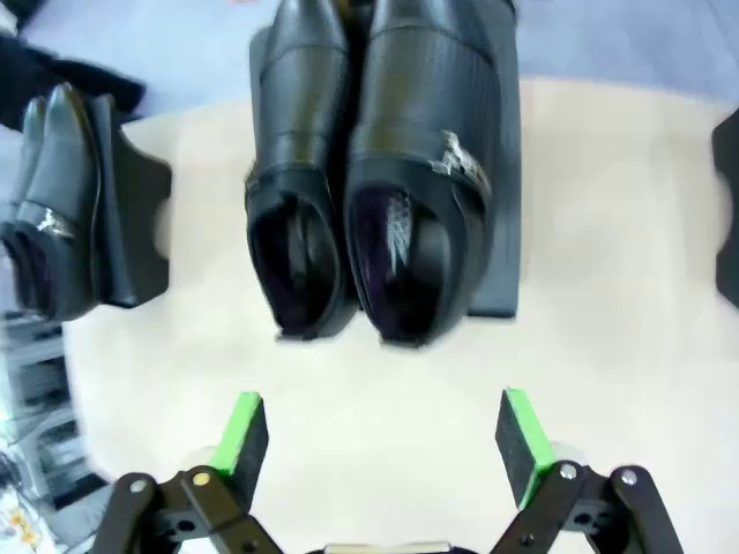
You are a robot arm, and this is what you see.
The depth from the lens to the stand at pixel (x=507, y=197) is 28.4 centimeters.
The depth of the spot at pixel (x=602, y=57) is 102.5 centimeters.
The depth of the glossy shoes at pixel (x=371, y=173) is 21.1 centimeters.
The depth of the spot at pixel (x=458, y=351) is 38.7 centimeters.
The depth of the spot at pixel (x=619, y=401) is 34.0 centimeters.
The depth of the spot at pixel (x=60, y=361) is 141.3 centimeters.
